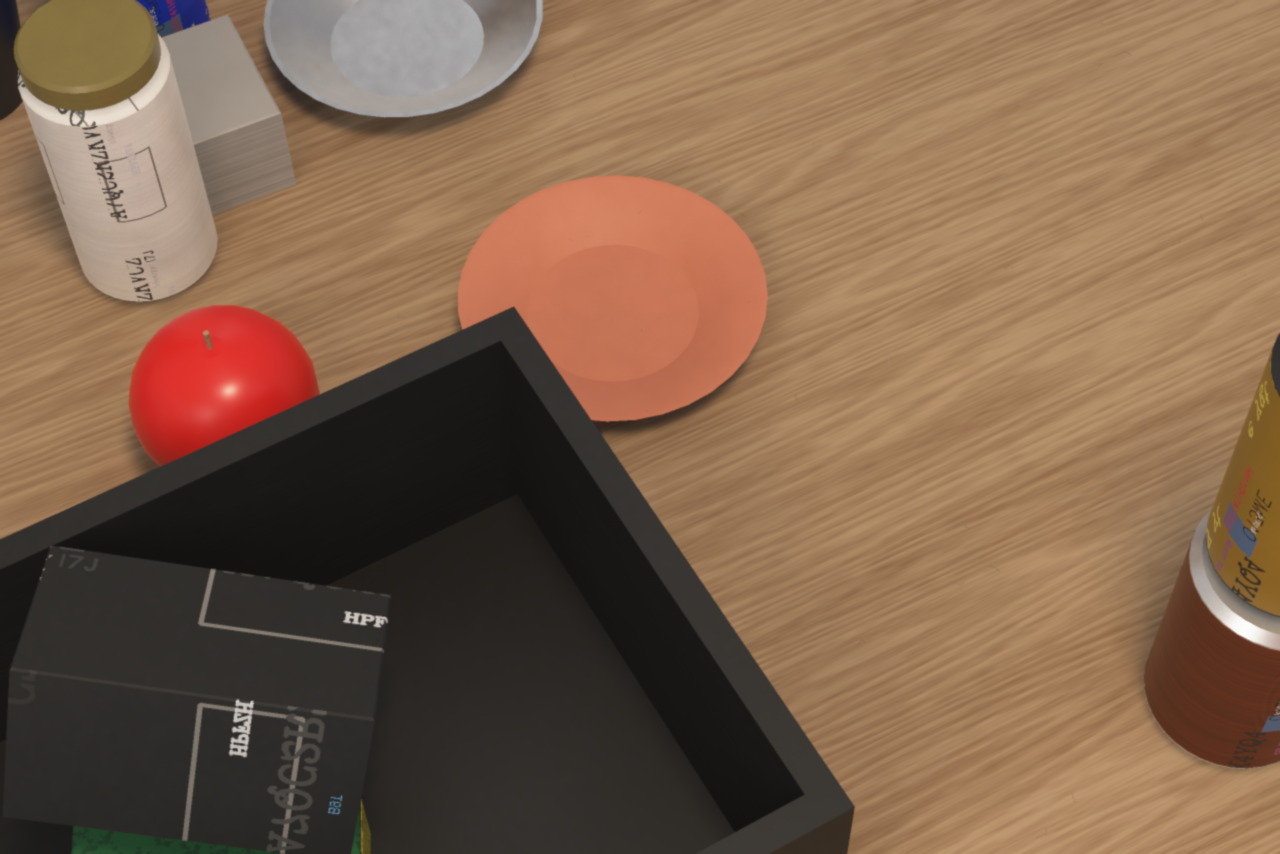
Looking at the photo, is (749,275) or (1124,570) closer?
(1124,570)

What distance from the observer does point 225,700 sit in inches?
31.55

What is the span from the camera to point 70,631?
813mm

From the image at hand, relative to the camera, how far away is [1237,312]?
1.066m

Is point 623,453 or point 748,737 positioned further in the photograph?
point 623,453

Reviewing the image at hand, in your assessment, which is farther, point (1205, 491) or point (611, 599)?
point (1205, 491)

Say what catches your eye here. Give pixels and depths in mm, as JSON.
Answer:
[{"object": "plate", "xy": [623, 290], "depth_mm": 1072}, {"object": "jar", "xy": [116, 145], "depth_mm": 980}]

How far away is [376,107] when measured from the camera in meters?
1.124

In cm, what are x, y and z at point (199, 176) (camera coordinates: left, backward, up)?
(20.8, -104.8, 11.8)

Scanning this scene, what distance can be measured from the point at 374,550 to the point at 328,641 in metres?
0.148

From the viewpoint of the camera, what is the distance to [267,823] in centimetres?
83.8

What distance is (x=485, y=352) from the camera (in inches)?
35.93

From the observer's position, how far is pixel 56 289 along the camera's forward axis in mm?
1082

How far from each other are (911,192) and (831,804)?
0.410 meters

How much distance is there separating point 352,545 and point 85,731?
187mm

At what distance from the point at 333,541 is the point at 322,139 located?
10.43 inches

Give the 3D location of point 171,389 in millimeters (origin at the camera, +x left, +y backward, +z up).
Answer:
(202, -959, 16)

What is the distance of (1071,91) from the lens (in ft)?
3.764
